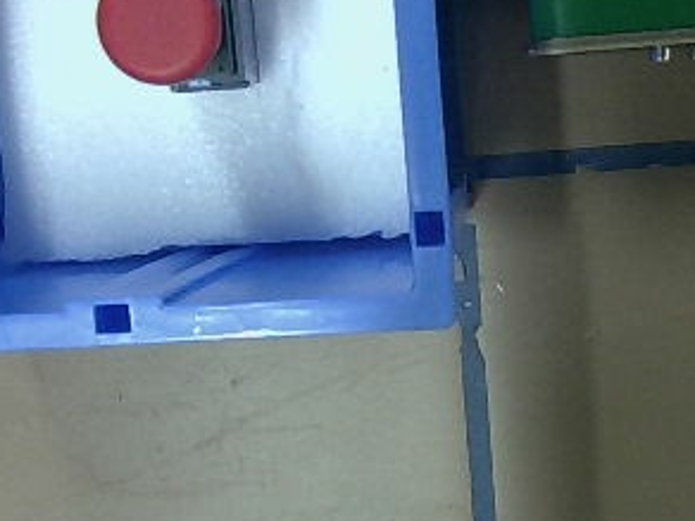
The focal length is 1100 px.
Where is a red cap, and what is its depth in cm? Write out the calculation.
Pixel: (163, 13)
Edge pixels: (98, 22), (222, 22)
Size in the image = 222 - 98 = 124 px
Physical size ≈ 3.9 cm
Depth = focal length * physical size / size in the image = 1100 * 3.9 / 124 = 34.6 cm
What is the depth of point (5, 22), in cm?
41.4
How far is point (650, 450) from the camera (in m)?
0.460
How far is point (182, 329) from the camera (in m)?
0.313
